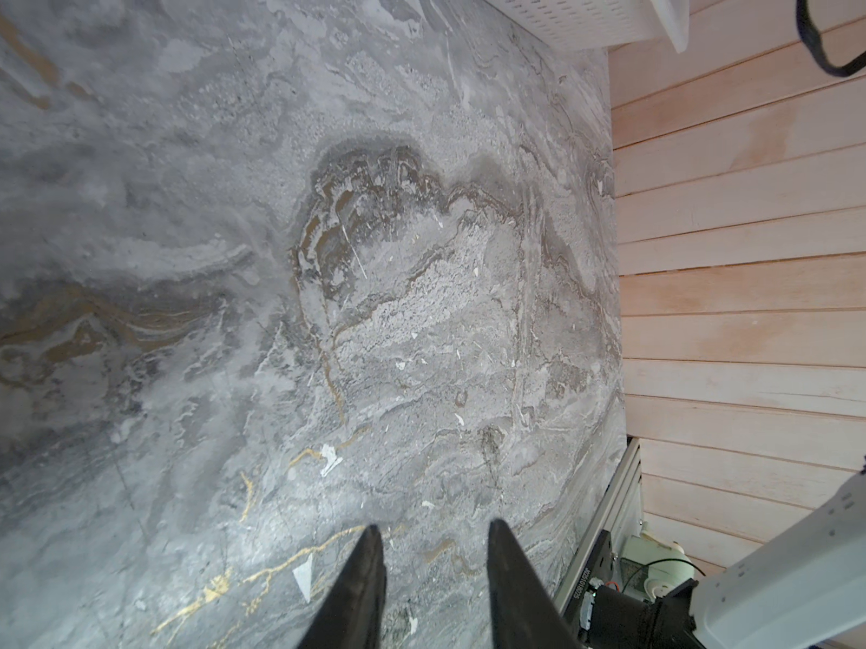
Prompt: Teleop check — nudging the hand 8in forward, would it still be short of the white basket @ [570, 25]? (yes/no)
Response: Yes.

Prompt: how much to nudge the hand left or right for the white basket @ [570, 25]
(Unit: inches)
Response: 4.3in to the right.

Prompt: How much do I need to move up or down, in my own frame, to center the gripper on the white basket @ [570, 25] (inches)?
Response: 6.3in up.

